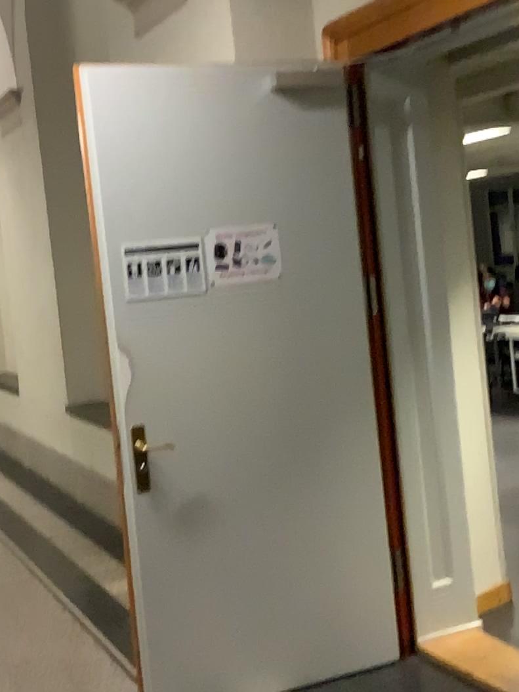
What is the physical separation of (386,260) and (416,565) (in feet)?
4.05

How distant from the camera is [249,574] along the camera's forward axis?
3903 mm

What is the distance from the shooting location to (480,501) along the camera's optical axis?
4397mm

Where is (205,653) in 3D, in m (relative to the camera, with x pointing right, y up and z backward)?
(-0.20, -1.11, -3.85)

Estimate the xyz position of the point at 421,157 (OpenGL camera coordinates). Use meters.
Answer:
(0.68, 0.79, -4.34)

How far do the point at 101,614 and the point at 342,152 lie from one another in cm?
235

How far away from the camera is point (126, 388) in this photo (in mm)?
3671

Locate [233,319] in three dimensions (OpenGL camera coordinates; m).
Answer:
(-0.09, 0.10, -3.83)

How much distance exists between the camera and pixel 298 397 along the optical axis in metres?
3.94

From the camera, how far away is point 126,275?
3623mm

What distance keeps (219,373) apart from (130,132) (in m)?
0.92

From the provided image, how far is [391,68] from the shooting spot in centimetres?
413

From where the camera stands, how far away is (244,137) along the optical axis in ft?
12.5

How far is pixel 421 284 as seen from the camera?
4178 millimetres

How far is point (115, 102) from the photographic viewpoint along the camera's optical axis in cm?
361
